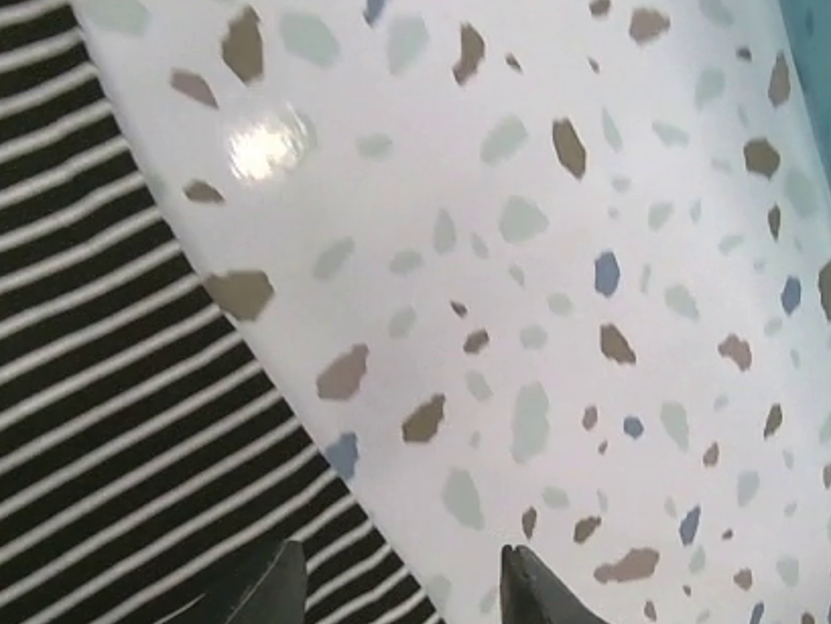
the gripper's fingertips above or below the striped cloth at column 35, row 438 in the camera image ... below
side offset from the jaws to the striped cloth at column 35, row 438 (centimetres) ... left by 10
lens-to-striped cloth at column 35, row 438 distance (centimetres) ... 20
